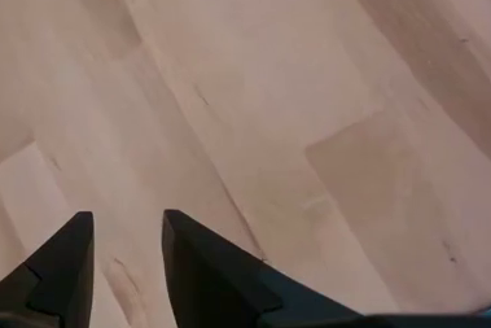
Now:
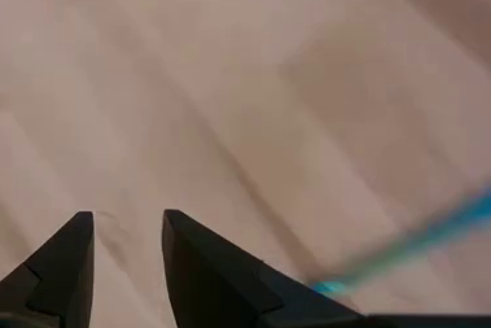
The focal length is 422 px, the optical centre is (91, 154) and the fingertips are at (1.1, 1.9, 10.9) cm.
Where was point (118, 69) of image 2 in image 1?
[148, 122]
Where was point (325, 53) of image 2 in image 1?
[349, 142]
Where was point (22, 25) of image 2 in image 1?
[64, 69]
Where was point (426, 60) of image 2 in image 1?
[446, 159]
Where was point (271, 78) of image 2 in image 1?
[293, 156]
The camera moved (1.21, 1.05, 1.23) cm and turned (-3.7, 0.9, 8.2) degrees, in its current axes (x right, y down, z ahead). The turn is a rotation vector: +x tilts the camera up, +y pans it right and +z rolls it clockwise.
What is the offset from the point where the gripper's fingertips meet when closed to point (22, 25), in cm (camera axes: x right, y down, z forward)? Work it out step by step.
Match in image 1: (64, 69)
Lens distortion: small
Corrected for the turn = (64, 69) rotated by (3.7, -0.9, -8.2) degrees = (43, 45)
Parallax in x = 43 - 22 = 21 px
Pixels from centre = 43 - 91 = -48 px
Depth = (focal length * move right - pixels from centre * move ahead) / parallax = (422 * 1.21 - (-48) * 1.23) / 21 = (510.62 - (-59.04)) / 21 = 569.66 / 21 = 27.1 cm
Right of the camera = (x - centre x) * depth / focal length = (22 - 91) * 27.1 / 422 = -4.4 cm
Down from the camera = (y - centre y) * depth / focal length = (25 - 154) * 27.1 / 422 = -8.3 cm
From the fingertips = (right, down, depth) - fingertips = (-4.4, -8.3, 27.1) - (1.1, 1.9, 10.9) = (-5.5, -10.2, 16.2) cm
Between the fingers? no
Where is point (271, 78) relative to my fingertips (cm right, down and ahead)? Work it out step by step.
Match in image 1: (293, 156)
Lens distortion: small
Corrected for the turn = (293, 156) rotated by (3.7, -0.9, -8.2) degrees = (282, 101)
Parallax in y = 101 - 78 = 23 px
Pixels from centre = 101 - 154 = -53 px
Depth = (focal length * move down - pixels from centre * move ahead) / parallax = (422 * 1.05 - (-53) * 1.23) / 23 = (443.1 - (-65.19)) / 23 = 508.29 / 23 = 22.1 cm
Right of the camera = (x - centre x) * depth / focal length = (271 - 91) * 22.1 / 422 = 9.4 cm
Down from the camera = (y - centre y) * depth / focal length = (78 - 154) * 22.1 / 422 = -4.0 cm
From the fingertips = (right, down, depth) - fingertips = (9.4, -4.0, 22.1) - (1.1, 1.9, 10.9) = (8.3, -5.9, 11.2) cm
Between the fingers? no
